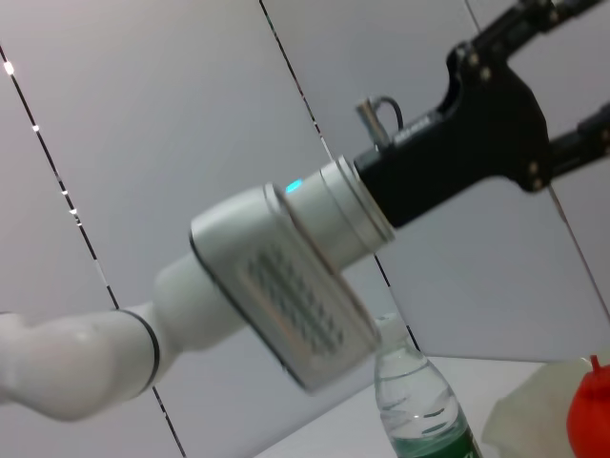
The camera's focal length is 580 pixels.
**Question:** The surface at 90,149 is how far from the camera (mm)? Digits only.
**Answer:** 834

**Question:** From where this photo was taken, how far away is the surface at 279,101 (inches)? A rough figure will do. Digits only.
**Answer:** 37

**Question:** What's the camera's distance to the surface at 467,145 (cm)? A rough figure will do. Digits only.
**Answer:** 31

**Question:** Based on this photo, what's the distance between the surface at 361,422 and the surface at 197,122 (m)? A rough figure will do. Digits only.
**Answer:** 0.50

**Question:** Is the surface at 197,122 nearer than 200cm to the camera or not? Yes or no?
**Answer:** yes

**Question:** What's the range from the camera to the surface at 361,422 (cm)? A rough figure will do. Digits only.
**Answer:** 79

